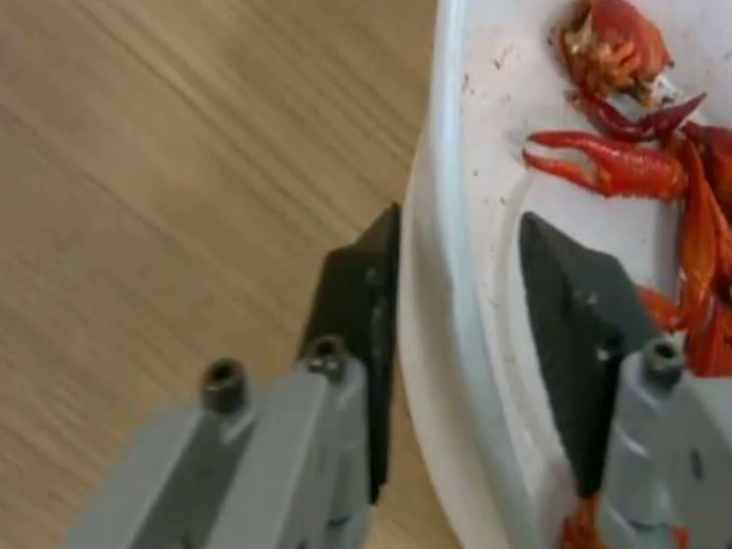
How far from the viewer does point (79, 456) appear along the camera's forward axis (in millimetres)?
159

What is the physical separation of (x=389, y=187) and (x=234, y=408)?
0.415ft

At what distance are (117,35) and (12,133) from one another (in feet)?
0.14

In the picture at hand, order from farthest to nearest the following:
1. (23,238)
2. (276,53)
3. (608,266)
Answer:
(276,53), (23,238), (608,266)

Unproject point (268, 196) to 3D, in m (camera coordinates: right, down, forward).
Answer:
(-0.035, -0.021, 0.188)

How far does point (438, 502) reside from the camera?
0.594ft

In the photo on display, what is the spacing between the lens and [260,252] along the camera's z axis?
184 millimetres

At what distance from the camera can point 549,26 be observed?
8.26 inches

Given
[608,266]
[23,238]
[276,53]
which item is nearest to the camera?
[608,266]

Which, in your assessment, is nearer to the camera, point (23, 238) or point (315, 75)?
point (23, 238)

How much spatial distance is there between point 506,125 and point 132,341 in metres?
0.15

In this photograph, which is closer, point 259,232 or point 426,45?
point 259,232

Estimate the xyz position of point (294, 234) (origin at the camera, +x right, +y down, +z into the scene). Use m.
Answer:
(-0.025, -0.011, 0.188)

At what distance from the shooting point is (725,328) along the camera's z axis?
0.622ft

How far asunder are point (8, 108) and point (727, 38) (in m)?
0.27

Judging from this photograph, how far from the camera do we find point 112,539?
6.6 centimetres

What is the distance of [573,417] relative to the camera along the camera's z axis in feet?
0.33

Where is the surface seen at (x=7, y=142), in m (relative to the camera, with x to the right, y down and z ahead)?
(-0.112, -0.031, 0.171)

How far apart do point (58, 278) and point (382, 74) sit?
0.13 meters

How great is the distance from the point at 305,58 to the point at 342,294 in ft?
0.40

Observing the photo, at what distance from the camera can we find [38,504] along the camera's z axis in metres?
0.15

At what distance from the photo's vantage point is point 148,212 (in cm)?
17.7

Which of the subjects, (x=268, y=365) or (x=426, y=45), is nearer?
(x=268, y=365)
